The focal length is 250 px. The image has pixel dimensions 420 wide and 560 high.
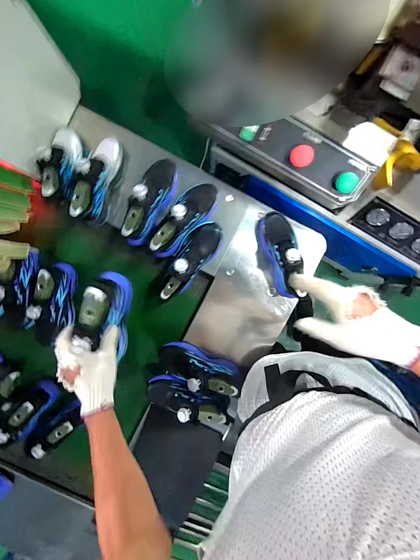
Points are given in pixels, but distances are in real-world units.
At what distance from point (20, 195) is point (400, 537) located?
0.841 meters

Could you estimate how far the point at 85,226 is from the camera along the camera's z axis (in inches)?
25.83

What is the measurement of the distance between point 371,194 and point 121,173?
26.14 inches

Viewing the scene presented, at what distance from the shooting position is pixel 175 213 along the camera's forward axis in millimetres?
558

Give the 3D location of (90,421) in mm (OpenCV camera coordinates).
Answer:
(-202, 240, 420)

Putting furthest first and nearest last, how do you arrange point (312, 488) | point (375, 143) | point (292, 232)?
point (292, 232)
point (375, 143)
point (312, 488)

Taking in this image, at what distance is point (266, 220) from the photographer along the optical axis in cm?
63.9

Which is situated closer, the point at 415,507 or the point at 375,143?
the point at 415,507

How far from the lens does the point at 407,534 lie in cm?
17.3

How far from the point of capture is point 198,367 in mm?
617

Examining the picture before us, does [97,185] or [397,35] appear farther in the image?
[97,185]

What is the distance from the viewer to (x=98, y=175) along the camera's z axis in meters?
0.585

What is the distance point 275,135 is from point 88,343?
1.802 ft

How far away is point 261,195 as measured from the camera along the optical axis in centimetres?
85.4

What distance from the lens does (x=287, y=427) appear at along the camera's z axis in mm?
385

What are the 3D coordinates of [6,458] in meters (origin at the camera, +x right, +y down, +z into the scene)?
(-0.579, 0.509, 0.704)

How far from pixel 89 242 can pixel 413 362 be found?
28.63 inches

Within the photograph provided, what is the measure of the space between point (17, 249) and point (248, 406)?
2.170 ft

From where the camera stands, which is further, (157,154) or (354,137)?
(157,154)

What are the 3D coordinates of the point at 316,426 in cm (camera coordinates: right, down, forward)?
(15.5, 21.3, 36.1)

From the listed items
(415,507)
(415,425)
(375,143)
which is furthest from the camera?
(375,143)

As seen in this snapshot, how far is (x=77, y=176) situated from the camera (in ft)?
1.856

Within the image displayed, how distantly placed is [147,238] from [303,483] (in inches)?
22.10
